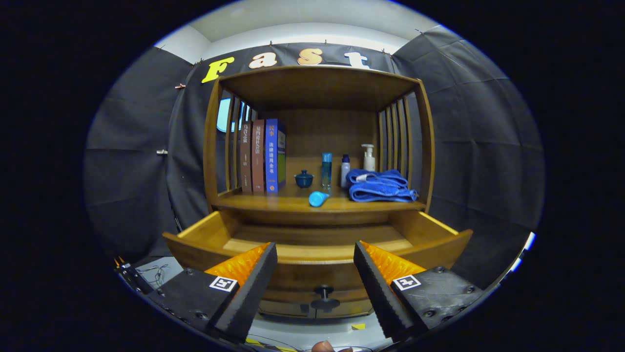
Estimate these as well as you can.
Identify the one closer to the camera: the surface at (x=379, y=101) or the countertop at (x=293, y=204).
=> the countertop at (x=293, y=204)
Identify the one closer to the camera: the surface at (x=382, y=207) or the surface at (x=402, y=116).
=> the surface at (x=382, y=207)
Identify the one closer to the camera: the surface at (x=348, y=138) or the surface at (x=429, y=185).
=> the surface at (x=429, y=185)
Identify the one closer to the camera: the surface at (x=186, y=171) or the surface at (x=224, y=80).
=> the surface at (x=224, y=80)
